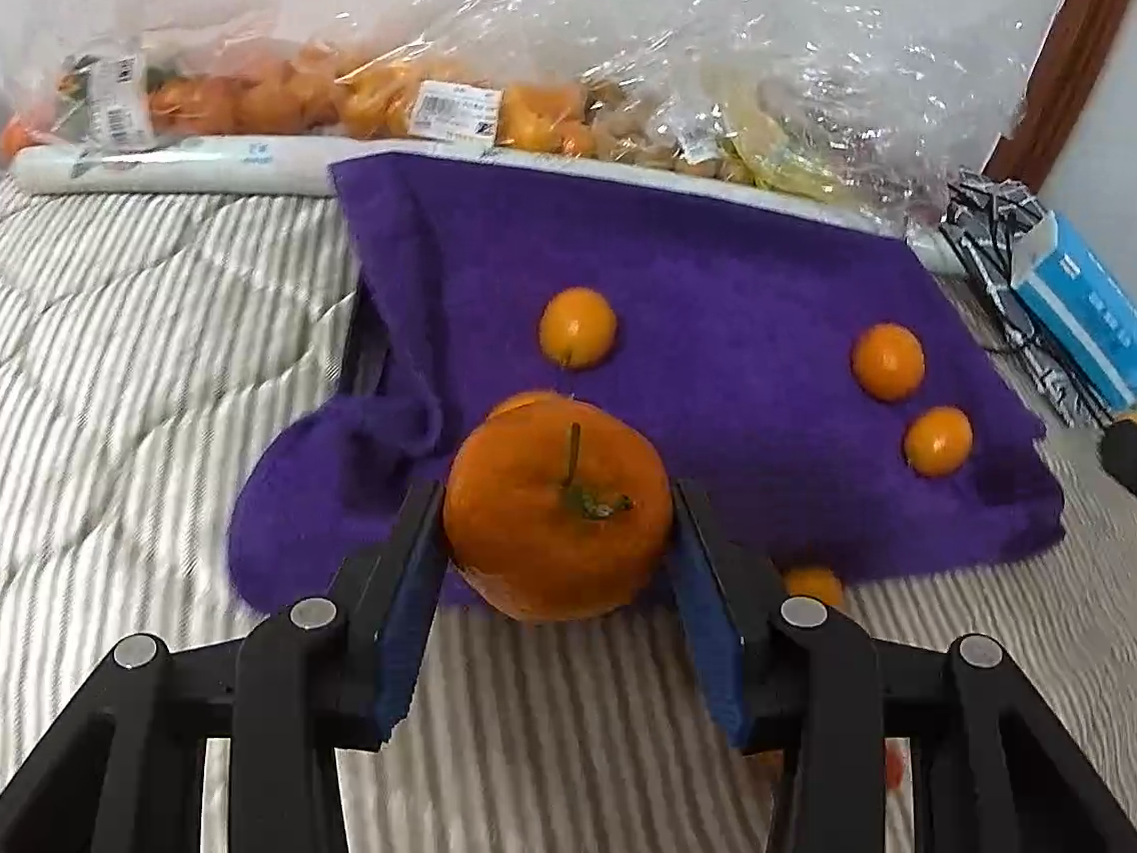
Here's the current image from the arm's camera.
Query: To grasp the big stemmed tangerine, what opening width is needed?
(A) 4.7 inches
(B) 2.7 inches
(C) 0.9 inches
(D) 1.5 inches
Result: D
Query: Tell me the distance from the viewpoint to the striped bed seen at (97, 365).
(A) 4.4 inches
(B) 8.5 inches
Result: B
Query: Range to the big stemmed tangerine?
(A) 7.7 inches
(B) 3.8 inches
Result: B
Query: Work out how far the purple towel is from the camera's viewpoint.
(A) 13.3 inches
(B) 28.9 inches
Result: A
